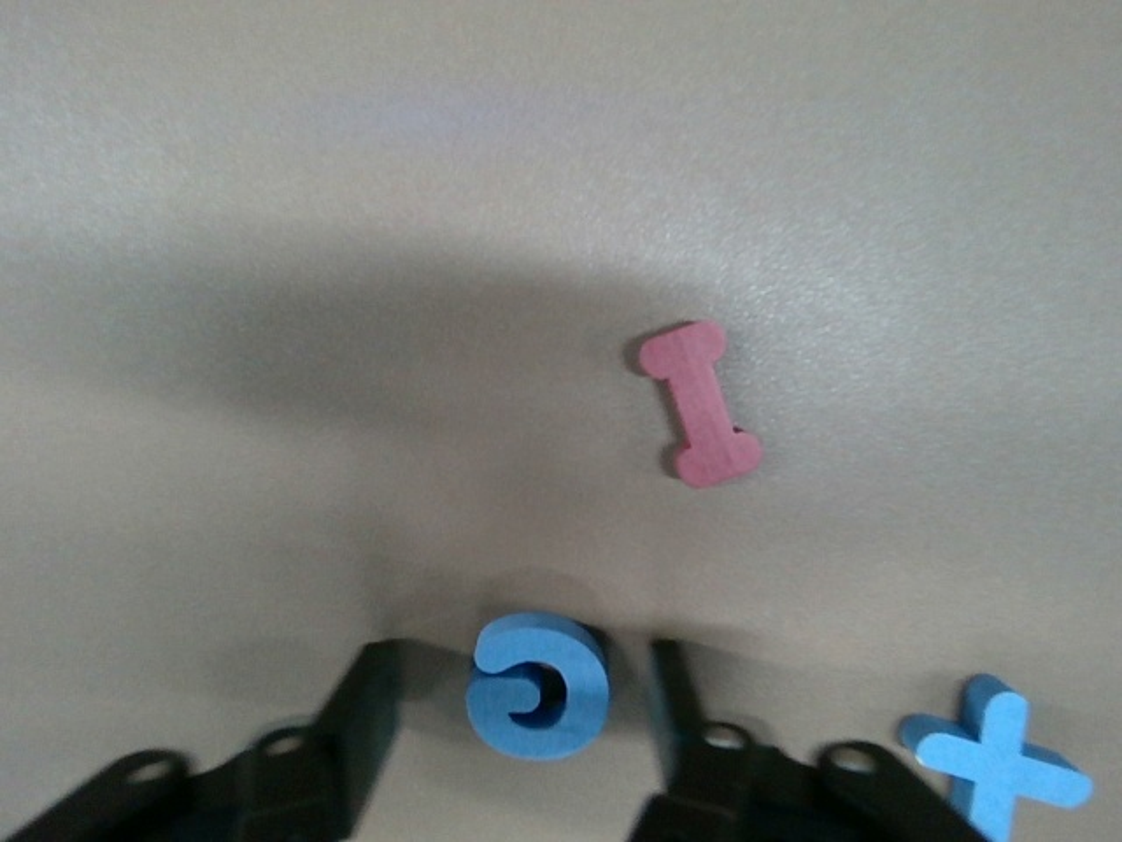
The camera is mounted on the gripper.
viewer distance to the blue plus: 14.0 centimetres.
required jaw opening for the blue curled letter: 3.0 centimetres.
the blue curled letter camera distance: 14.6 centimetres.
